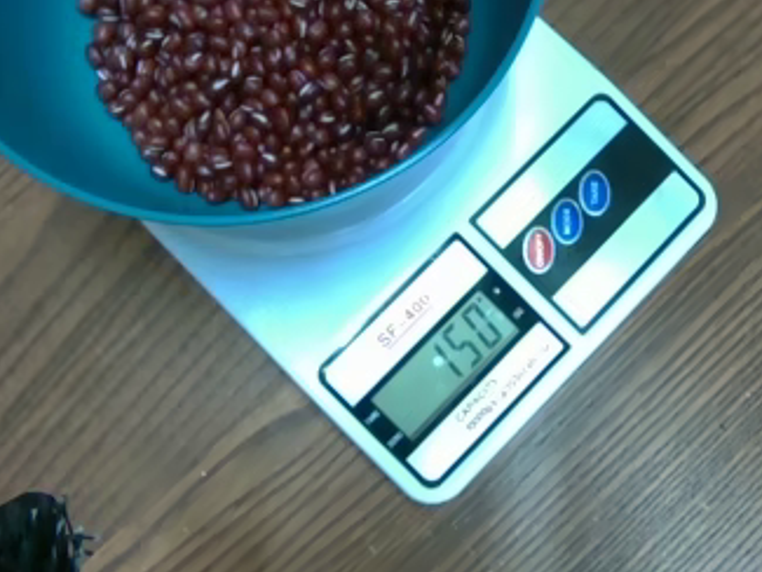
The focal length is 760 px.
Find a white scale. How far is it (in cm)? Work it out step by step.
Location: (432, 294)
Edges: (289, 372), (593, 69)
Apparent size = sqrt((593 - 289)**2 + (372 - 69)**2) = 429 px
Physical size ~ 15.0 cm
Distance from the camera = focal length * physical size / apparent size = 760 * 15.0 / 429 = 26.6 cm
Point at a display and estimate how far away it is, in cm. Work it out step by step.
Location: (474, 334)
Edges: (391, 418), (499, 310)
Apparent size = sqrt((499 - 391)**2 + (418 - 310)**2) = 153 px
Physical size ~ 5.1 cm
Distance from the camera = focal length * physical size / apparent size = 760 * 5.1 / 153 = 25.3 cm
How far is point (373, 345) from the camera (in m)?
0.255
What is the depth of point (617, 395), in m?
0.274
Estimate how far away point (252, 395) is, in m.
0.272
